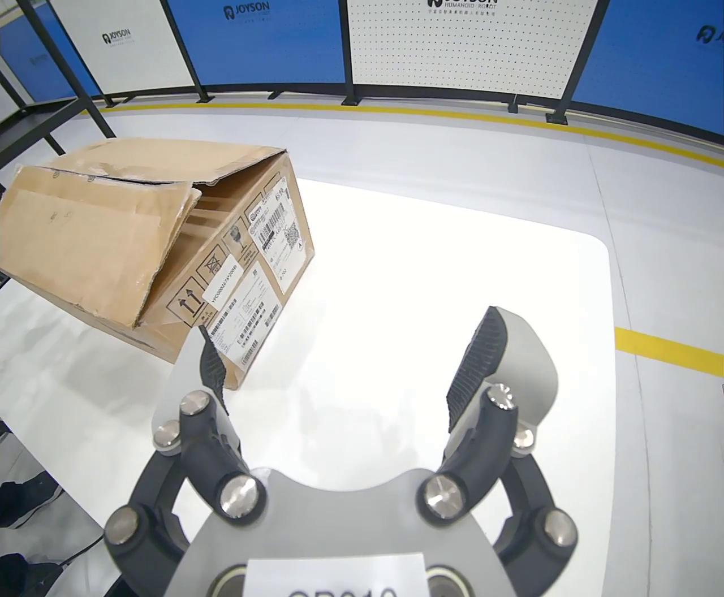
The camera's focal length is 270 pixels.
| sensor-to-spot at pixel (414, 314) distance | 35.1 cm |
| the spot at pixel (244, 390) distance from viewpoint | 32.3 cm |
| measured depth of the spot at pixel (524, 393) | 7.6 cm |
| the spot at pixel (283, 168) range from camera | 30.8 cm |
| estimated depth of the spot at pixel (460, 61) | 172.8 cm |
